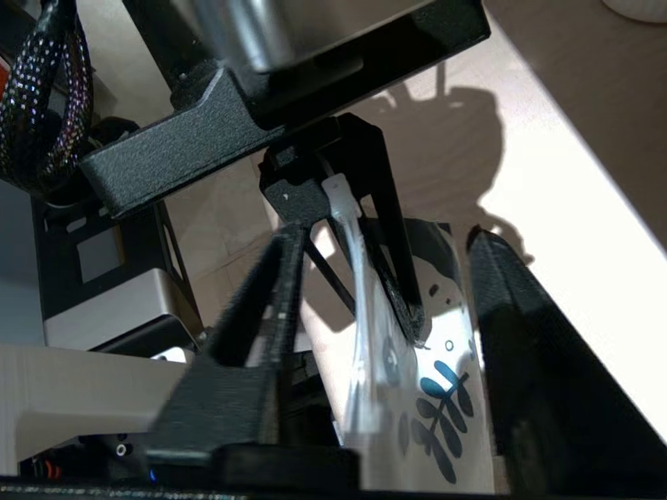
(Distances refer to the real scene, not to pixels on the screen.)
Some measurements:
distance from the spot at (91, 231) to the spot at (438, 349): 470 millimeters.
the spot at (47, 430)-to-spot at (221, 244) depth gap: 1091 millimeters.
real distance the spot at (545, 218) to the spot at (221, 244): 1181 millimeters.
